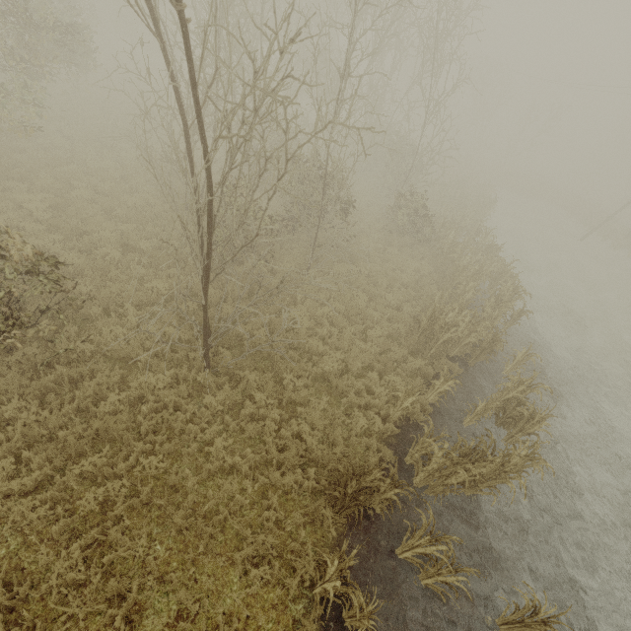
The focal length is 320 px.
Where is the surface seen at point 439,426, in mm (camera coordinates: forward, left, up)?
(8734, -3426, -3071)

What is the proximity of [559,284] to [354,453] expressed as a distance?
63.4ft

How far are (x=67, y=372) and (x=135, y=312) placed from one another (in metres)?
2.26

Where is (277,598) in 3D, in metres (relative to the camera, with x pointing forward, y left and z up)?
(4.79, 0.58, -4.30)

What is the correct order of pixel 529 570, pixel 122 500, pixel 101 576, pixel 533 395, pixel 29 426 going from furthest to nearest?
1. pixel 533 395
2. pixel 529 570
3. pixel 29 426
4. pixel 122 500
5. pixel 101 576

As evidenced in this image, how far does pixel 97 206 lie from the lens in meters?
11.6

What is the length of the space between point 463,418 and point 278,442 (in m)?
5.68

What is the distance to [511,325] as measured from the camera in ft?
42.4

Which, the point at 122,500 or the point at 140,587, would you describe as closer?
the point at 140,587

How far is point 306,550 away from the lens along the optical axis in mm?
5781

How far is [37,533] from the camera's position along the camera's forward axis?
502 cm

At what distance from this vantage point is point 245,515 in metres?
5.95

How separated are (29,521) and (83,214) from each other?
383 inches

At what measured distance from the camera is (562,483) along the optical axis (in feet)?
27.9

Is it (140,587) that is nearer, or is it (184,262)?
(140,587)

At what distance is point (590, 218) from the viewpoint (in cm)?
3206

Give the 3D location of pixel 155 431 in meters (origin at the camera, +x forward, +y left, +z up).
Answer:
(6.64, 3.37, -2.44)

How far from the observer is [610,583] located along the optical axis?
6.94m

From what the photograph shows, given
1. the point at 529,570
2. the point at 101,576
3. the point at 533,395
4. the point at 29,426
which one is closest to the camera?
the point at 101,576

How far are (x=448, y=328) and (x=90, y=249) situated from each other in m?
11.8

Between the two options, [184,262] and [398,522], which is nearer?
[398,522]
